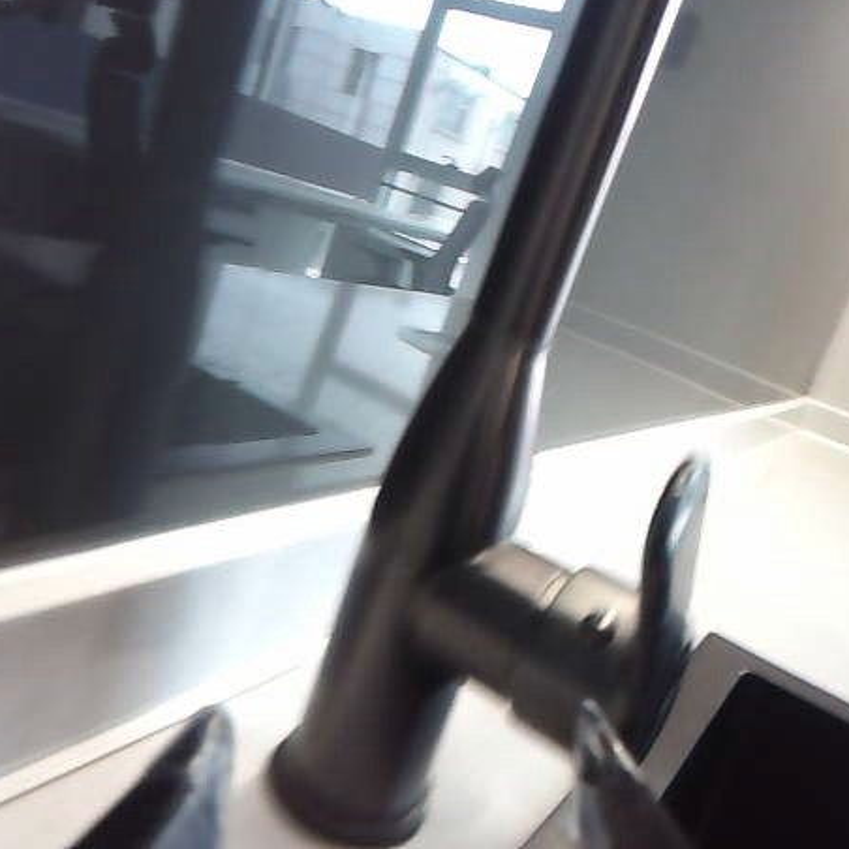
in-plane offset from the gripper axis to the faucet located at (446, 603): 0.1 centimetres left / 6.6 centimetres down.
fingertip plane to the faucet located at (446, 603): 9.4 centimetres.
